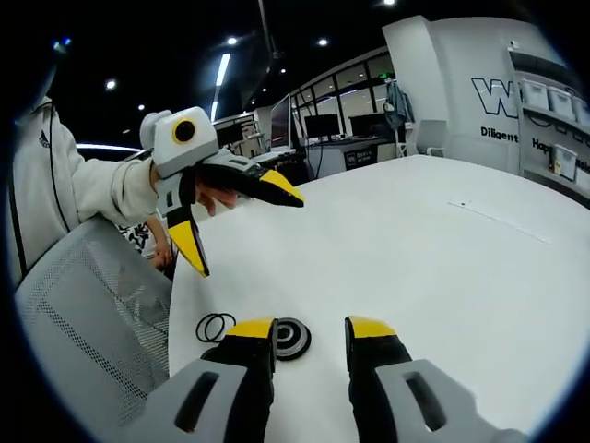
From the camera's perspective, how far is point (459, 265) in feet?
0.637

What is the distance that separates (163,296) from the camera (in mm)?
258

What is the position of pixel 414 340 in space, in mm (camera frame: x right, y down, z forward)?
(101, 103, 134)

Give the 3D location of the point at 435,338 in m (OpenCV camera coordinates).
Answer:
(0.121, 0.103, 0.127)

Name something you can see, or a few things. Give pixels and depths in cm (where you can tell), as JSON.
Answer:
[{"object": "wheel", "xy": [293, 339], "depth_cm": 15.0}, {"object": "rings", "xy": [214, 325]}]

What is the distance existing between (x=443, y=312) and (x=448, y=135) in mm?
2298

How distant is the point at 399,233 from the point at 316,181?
43.6 centimetres

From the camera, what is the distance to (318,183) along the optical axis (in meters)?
0.657

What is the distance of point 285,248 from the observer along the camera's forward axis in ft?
1.060

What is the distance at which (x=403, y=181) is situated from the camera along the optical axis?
0.533m

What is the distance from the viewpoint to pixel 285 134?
0.738 meters

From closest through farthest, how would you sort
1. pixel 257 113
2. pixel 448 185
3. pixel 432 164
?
pixel 448 185
pixel 432 164
pixel 257 113

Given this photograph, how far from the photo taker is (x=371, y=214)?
376 mm

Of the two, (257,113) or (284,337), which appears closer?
(284,337)

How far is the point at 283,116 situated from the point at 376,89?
11.043 ft

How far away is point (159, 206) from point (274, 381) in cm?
19.1

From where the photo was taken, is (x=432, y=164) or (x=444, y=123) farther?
(x=444, y=123)

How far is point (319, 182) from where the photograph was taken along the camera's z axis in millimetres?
664
